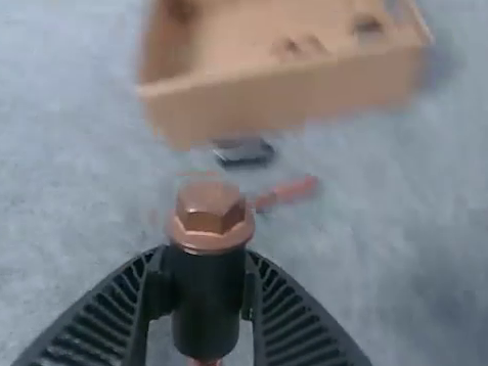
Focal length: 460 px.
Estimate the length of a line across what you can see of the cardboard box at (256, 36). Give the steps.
Actual size ≈ 19.9 cm
Edges: (141, 61), (415, 4)
Apparent size = √((415 - 141)² + (61 - 4)²) = 280 px
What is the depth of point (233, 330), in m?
0.124
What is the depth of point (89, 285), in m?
0.316
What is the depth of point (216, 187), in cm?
11.1
